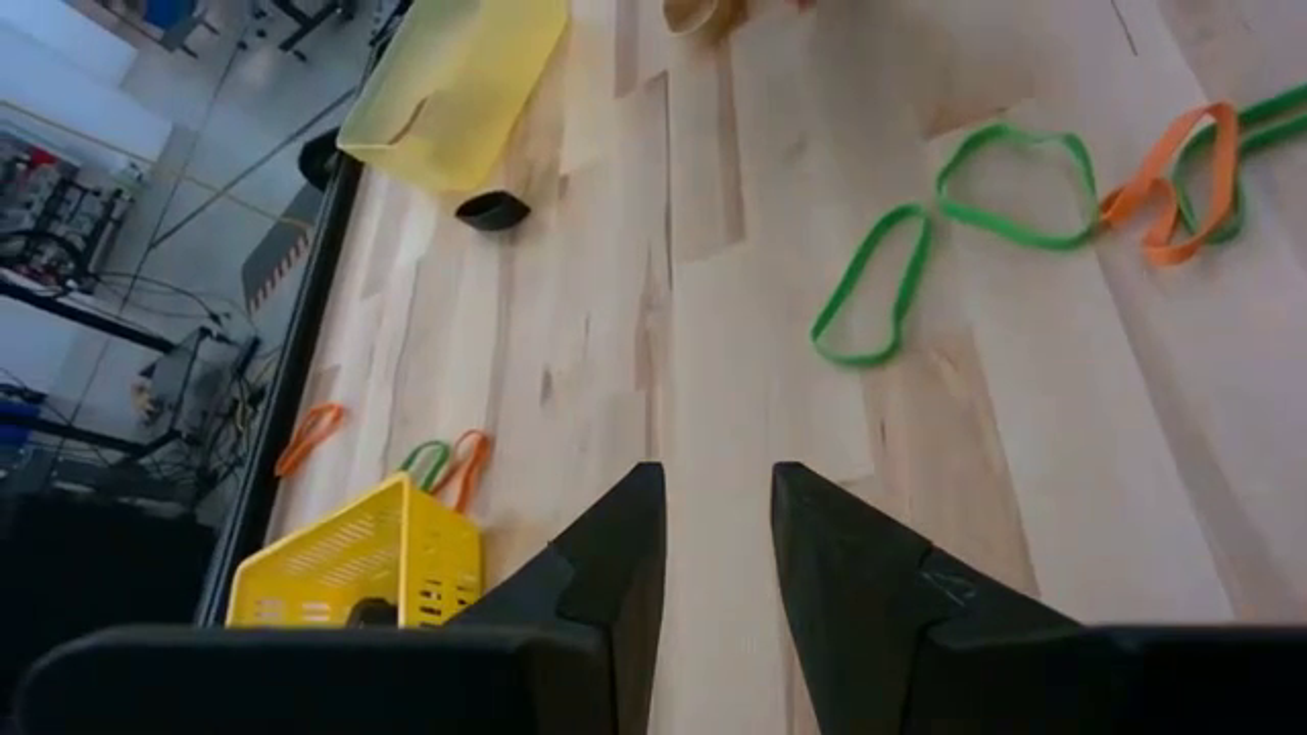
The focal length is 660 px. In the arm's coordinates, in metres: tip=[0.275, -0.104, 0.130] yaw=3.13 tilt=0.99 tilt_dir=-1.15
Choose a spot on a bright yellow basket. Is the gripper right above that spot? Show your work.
Bright yellow basket: pixel (405, 529)
Spot straight below the gripper: (926, 616)
Gap right in the picture ≈ -0.207 m
Gap up in the picture ≈ 0.048 m
Picture right, in the arm's axes = (cos(yaw), sin(yaw)) = (cos(3.13), sin(3.13)) = (-1.000, 0.012)
Picture up, in the arm's axes = (-sin(yaw), cos(yaw)) = (-0.012, -1.000)
Move = gap right × picture right + gap up × picture up = -0.207 × (-1.000, 0.012) + 0.048 × (-0.012, -1.000) = (0.206, -0.050) m
New position = tip + move = (0.275, -0.104) + (0.206, -0.050) = (0.481, -0.154) m
Length of the move = √(0.206² + (-0.050)²) = 0.212 m
Lined up (within 0.02 m)? 0.212 ≥ 0.02, so no
